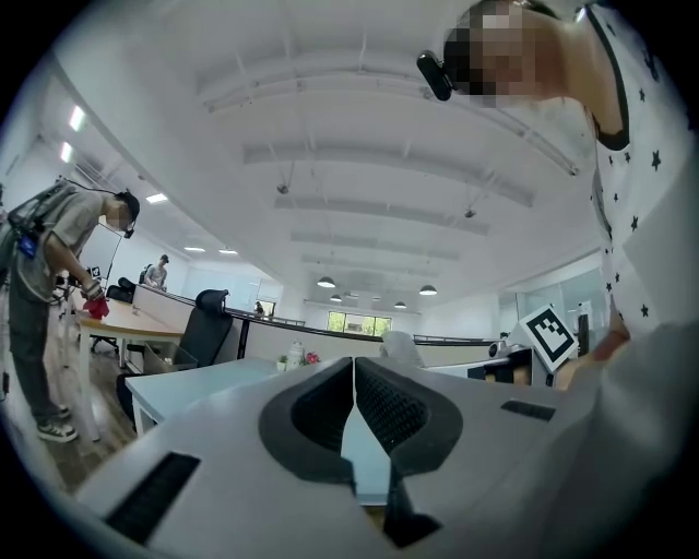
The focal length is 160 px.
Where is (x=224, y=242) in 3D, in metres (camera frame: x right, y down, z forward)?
(-2.317, -0.636, 2.590)

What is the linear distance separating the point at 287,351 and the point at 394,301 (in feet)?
20.89

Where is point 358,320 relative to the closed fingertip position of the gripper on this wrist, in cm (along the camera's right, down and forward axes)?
(34.4, 160.5, 604.1)

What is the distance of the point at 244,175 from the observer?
245.0cm

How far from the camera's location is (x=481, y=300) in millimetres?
3842

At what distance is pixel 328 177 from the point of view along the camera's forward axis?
2.86 m

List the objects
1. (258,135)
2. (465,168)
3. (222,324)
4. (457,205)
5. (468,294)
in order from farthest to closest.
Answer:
(468,294) → (457,205) → (465,168) → (258,135) → (222,324)

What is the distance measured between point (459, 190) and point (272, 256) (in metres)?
4.57

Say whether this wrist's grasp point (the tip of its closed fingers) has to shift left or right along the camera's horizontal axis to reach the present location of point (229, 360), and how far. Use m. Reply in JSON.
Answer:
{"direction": "left", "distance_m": 0.818}

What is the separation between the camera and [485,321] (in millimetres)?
3505

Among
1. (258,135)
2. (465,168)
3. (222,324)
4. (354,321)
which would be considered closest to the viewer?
(222,324)

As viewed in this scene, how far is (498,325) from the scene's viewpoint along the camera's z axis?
3.21m

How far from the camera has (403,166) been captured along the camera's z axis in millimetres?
2200

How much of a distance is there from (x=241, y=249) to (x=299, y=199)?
5.638 feet

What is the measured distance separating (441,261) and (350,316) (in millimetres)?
3805

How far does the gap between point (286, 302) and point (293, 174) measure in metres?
4.30

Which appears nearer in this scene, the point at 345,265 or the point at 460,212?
the point at 460,212

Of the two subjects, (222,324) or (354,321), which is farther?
(354,321)

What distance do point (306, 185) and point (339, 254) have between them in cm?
267.4

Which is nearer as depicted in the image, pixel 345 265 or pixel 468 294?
pixel 468 294

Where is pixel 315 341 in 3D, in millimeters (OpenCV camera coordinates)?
(-216, 404, 983)

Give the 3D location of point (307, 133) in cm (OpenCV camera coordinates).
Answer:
(-62.7, -214.4, 195.3)

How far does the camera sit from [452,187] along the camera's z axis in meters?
2.52

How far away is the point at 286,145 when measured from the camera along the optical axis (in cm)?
215.8

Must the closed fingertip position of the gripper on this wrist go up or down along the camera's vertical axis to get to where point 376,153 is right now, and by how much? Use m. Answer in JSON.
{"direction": "up", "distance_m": 2.008}

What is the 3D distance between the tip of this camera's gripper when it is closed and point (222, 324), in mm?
1116

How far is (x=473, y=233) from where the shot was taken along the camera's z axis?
3440 millimetres
